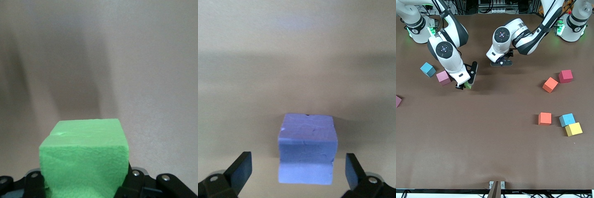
Prompt: Determine the distance from the purple block near (308, 140) to the point at (242, 38). Tell me briefly.
Response: I get 127 millimetres.

Prompt: Determine the distance from the point at (359, 69) to the point at (301, 113). Tell me briefly.
Response: I get 89 millimetres.

Prompt: Determine the distance from the point at (219, 14) to the point at (355, 119). Tell me briefly.
Response: I get 195 millimetres.

Prompt: Determine the distance from the point at (344, 128) to the point at (358, 178). Tell me briefly.
Response: I get 104 millimetres.

Prompt: how far away is the point at (359, 69) from the camera in this shot
Tell me briefly.
Response: About 178 millimetres.

Prompt: Estimate the distance from the camera to the purple block near (308, 140). Tell me briefly.
Response: That's 154 millimetres.

Prompt: distance from camera to the point at (301, 113)? Tell me briefly.
Response: 207 millimetres or so.

Prompt: Which sits further from the lens, the point at (358, 178) or the point at (219, 14)? Tell me briefly.
Response: The point at (219, 14) is further away.

